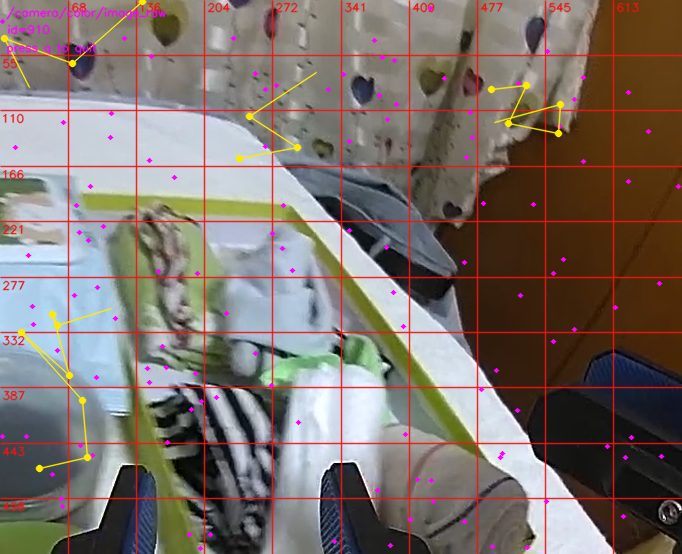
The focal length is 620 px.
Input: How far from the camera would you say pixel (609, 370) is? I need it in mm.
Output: 165
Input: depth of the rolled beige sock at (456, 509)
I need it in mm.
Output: 213
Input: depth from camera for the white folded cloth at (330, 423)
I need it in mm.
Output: 241
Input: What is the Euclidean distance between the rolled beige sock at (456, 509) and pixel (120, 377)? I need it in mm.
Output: 143
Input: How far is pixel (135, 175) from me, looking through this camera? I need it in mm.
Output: 462
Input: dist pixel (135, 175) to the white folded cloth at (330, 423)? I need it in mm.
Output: 302
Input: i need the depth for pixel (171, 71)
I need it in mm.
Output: 791
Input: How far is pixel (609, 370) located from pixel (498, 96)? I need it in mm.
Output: 918
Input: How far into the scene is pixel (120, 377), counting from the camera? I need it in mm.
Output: 240
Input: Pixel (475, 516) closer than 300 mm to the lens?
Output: Yes
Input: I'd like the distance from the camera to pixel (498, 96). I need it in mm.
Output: 1000
